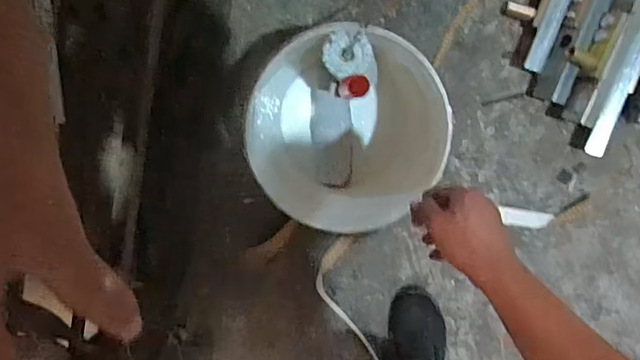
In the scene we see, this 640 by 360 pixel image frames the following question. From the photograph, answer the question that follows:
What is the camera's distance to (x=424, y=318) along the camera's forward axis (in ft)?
3.289

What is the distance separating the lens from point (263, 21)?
0.940m

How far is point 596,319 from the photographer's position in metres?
0.998

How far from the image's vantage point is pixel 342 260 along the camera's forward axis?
101.7 cm

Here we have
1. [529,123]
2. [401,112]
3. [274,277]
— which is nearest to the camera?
[401,112]

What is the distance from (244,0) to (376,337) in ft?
2.334

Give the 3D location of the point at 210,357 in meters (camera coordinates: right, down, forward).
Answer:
(-0.230, 0.374, 1.071)

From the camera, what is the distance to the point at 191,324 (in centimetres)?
105.3

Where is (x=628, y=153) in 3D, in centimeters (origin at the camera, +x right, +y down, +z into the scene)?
(59.0, -5.1, 94.7)

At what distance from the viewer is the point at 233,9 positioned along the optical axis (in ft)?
3.071

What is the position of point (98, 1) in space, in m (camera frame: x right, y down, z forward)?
(-0.382, -0.307, 0.879)

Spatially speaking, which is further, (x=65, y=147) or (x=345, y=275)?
(x=345, y=275)

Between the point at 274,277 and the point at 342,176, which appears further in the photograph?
the point at 274,277

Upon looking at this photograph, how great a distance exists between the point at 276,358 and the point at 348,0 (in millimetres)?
736

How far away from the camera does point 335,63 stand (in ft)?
2.155

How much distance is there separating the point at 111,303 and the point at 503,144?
35.35 inches

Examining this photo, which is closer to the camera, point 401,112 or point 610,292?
point 401,112

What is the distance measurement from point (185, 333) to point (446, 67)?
746 mm

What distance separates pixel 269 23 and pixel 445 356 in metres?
0.752

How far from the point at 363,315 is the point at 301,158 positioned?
0.351m

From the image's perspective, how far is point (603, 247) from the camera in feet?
3.222

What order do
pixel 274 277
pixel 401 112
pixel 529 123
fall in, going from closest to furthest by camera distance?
pixel 401 112, pixel 529 123, pixel 274 277

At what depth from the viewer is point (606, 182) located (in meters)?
0.962
